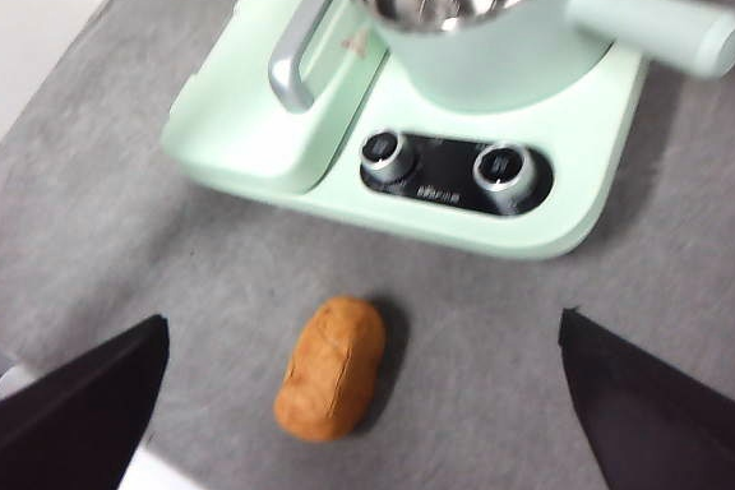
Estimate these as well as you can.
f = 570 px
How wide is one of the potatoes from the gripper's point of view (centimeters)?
5.9 centimetres.

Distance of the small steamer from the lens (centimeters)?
30.0 centimetres.

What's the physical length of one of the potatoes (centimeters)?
9.1 centimetres.

